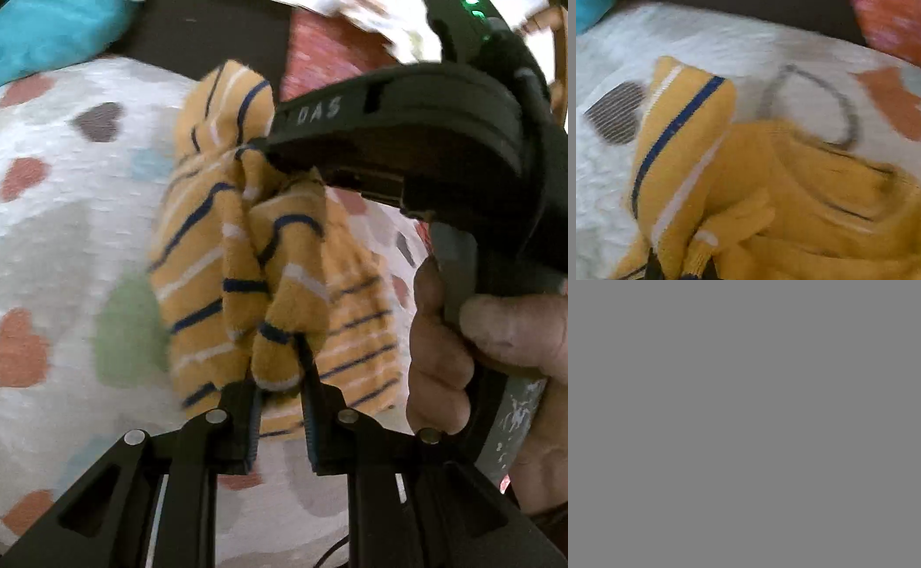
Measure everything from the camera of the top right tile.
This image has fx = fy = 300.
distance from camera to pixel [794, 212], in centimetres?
22.6 centimetres
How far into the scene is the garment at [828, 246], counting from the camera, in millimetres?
217 millimetres
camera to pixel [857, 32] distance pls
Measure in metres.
0.388 metres
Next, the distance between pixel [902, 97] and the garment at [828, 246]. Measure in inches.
8.8 inches
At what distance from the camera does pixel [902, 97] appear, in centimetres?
33.9 centimetres
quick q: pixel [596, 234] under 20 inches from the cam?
yes
